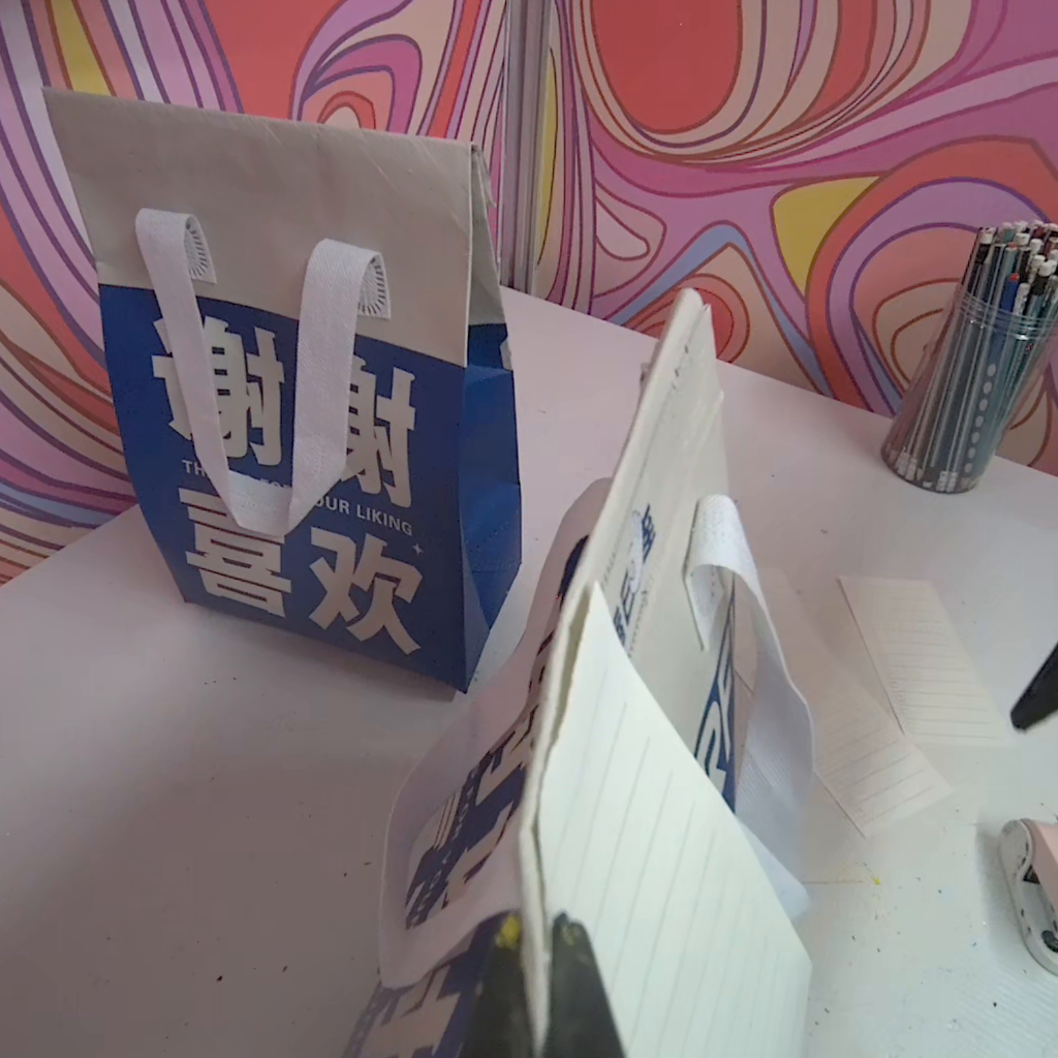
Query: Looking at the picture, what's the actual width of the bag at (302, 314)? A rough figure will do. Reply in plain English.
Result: The bag at (302, 314) is approximately 8 in in width.
